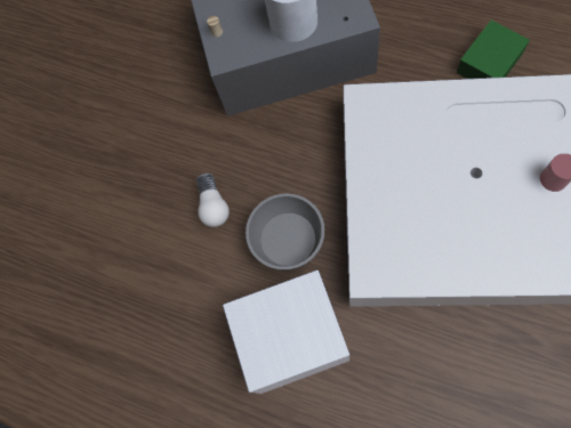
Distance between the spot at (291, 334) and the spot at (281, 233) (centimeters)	11cm
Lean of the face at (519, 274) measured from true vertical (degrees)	90 deg
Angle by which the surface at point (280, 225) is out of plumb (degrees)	90 deg
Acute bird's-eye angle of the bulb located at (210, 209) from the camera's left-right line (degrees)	74 deg
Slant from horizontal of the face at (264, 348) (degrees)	0 deg
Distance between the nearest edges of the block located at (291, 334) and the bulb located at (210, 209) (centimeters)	8cm
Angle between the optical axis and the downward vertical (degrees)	20 deg
